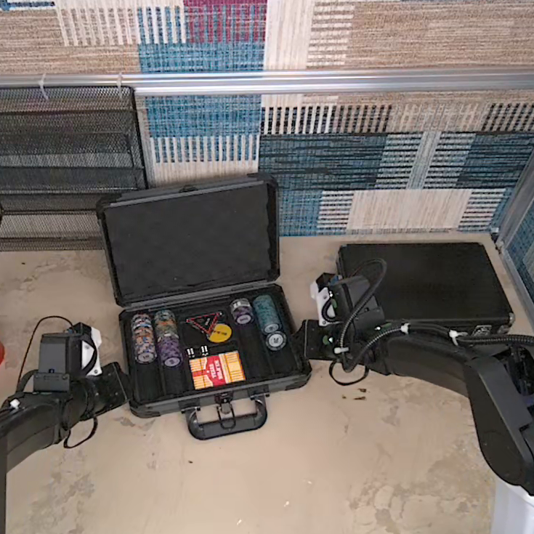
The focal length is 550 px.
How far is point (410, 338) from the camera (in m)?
0.703
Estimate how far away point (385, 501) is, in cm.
87.3
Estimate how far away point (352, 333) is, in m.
0.800
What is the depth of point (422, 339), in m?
0.683
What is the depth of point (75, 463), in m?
0.912
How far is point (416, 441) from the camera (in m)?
0.934
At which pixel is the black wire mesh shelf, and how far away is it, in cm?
(0, 139), 106.2 cm
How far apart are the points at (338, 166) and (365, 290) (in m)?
0.414
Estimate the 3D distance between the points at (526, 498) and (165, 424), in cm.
56.6
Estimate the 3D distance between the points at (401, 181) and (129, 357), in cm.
67.2
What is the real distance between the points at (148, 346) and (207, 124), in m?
0.434
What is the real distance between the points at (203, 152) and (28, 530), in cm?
74.2
